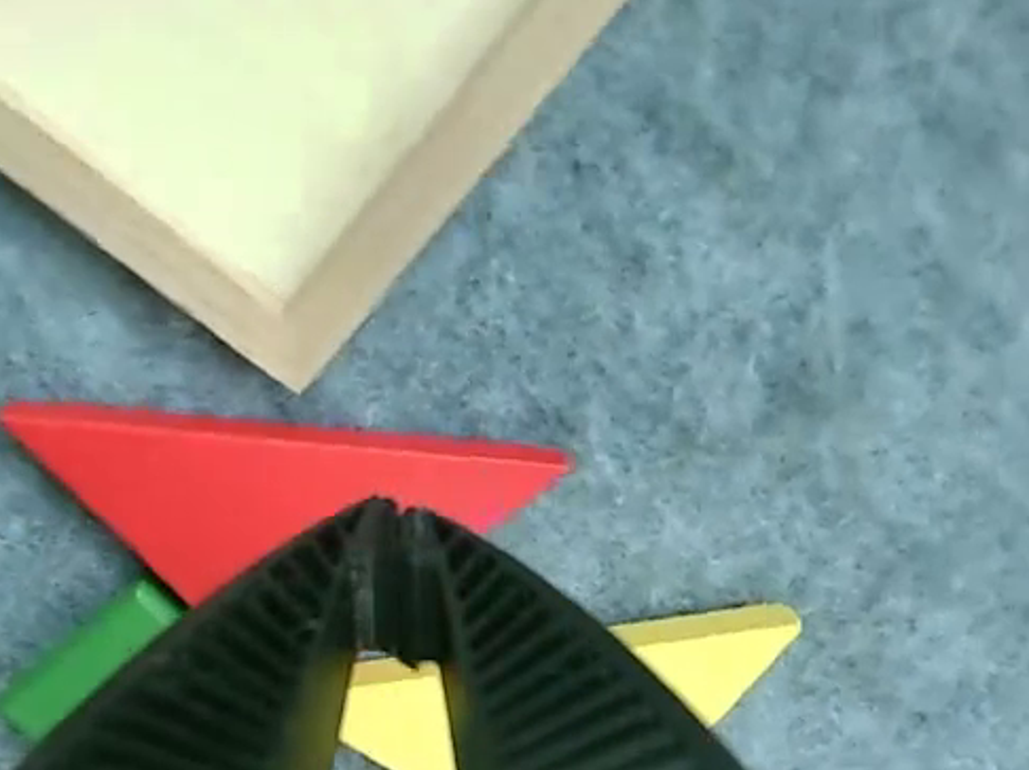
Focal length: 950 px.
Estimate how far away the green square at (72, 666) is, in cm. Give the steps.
Real size ≈ 3.8 cm
Opposite edges: (7, 724), (160, 591)
Apparent size = √((160 − 7)² + (724 − 591)²) = 203 px
Depth = focal length × real size ÷ apparent size = 950 × 3.8 ÷ 203 = 17.8 cm
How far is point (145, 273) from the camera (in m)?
0.156
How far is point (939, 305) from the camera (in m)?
0.169
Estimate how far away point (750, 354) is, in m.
0.169
